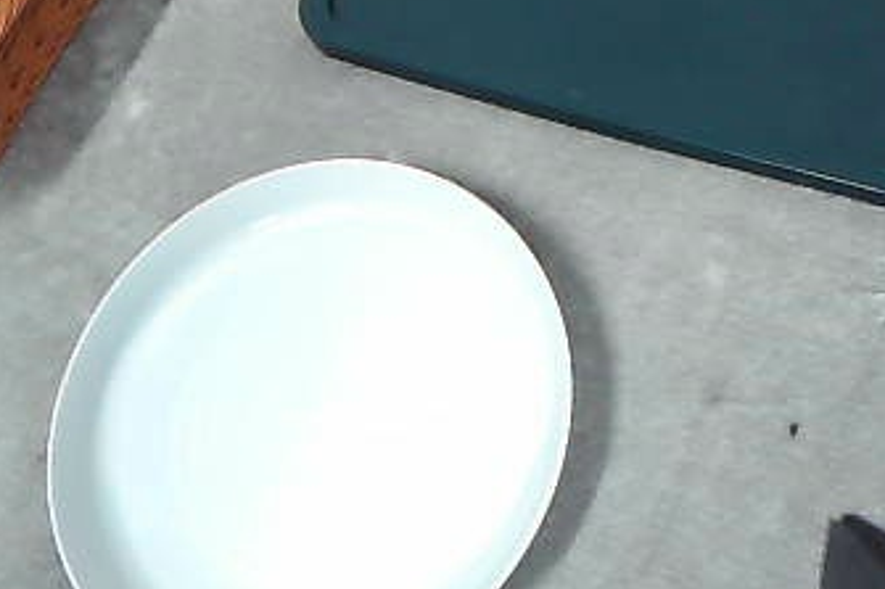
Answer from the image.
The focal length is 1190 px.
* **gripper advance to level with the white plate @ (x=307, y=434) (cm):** 25.3
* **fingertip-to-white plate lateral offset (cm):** left by 2.7
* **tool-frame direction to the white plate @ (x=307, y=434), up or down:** down
